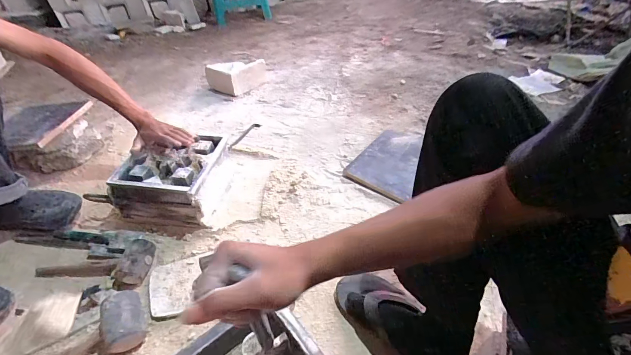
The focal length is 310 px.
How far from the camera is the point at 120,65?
141.5 cm

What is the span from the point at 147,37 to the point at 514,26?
6.812 ft

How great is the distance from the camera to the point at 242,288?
24.7cm

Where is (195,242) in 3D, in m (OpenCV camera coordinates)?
(-0.287, 0.155, 0.749)

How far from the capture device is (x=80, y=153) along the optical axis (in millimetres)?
938

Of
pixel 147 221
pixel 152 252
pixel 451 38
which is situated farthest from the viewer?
pixel 451 38

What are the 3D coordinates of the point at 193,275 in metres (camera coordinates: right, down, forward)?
(-0.266, 0.214, 0.684)

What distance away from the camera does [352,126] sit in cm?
108.0

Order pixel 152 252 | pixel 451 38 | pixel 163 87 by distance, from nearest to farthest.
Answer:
1. pixel 152 252
2. pixel 163 87
3. pixel 451 38

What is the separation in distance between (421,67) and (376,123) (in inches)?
21.76

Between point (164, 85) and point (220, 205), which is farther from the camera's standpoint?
point (164, 85)

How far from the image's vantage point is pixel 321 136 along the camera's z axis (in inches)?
40.52

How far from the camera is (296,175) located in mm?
910

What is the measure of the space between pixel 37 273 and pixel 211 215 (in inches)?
15.74

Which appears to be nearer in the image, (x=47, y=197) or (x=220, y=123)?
(x=47, y=197)

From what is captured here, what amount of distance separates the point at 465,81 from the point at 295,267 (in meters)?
0.361

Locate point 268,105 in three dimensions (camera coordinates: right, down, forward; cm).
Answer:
(-18.1, -27.4, 119.2)

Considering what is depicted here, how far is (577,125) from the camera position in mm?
269

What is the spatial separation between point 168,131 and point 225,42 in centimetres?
106.3

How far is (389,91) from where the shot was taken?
1251 mm

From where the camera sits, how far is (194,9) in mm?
1884

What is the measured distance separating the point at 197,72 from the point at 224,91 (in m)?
0.260

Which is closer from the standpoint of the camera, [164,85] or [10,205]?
[10,205]
